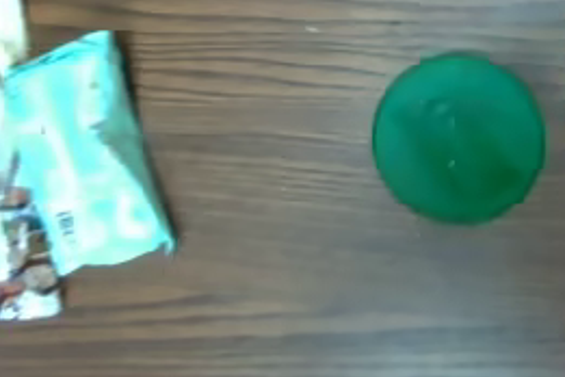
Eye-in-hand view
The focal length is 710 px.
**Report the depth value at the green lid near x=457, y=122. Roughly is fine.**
About 26 cm.

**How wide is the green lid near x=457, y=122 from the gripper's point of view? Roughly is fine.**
About 6 cm.

